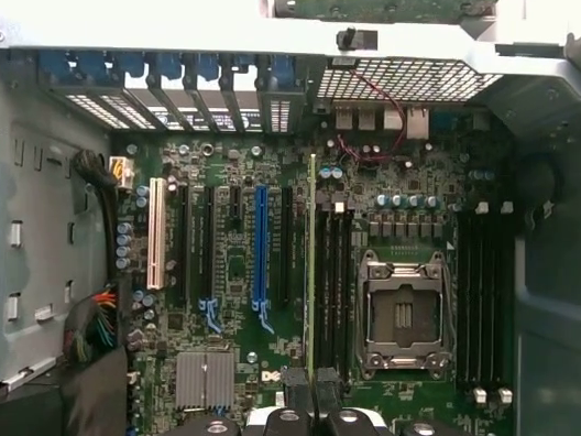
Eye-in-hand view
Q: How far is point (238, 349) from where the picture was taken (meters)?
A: Point (238, 349) sits about 0.344 m away.
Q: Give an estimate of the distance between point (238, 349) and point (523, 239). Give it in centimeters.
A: My estimate is 24.4 cm.
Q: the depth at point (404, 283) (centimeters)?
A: Point (404, 283) sits about 34.5 cm away.
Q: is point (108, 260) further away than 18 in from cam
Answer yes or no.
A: No
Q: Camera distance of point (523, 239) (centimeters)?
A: Around 34.6 cm.
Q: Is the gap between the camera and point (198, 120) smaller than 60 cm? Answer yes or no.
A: Yes
